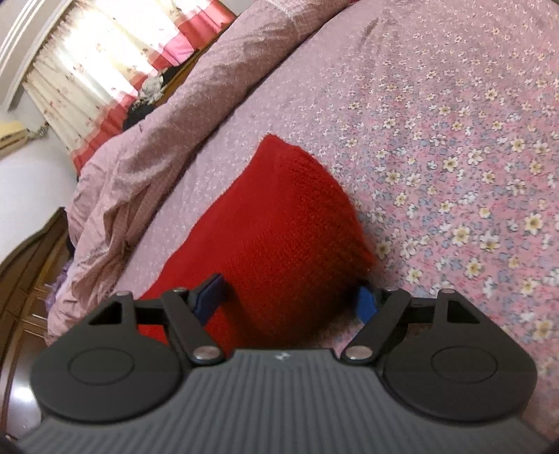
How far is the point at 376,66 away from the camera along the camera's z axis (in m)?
0.246

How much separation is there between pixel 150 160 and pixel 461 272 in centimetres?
66.6

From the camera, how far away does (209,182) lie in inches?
17.54

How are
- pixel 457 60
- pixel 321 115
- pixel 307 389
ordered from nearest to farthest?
pixel 307 389
pixel 457 60
pixel 321 115

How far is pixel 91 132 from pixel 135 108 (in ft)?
1.914

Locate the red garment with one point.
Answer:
[273, 224]

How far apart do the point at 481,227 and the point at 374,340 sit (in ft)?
0.300

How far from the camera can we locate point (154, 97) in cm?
194.3

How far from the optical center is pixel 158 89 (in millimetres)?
1968

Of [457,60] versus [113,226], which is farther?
[113,226]

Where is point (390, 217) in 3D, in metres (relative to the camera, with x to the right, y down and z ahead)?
(0.066, 0.001, 0.150)

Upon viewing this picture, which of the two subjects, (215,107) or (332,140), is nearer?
(332,140)

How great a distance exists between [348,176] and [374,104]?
0.083 metres

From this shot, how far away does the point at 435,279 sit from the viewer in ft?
0.364

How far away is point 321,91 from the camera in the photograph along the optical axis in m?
0.318

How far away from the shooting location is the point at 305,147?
0.867 ft

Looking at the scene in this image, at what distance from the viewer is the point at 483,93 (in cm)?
13.2

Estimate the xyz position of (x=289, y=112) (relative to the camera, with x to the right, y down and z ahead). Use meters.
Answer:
(0.009, -0.148, 0.353)
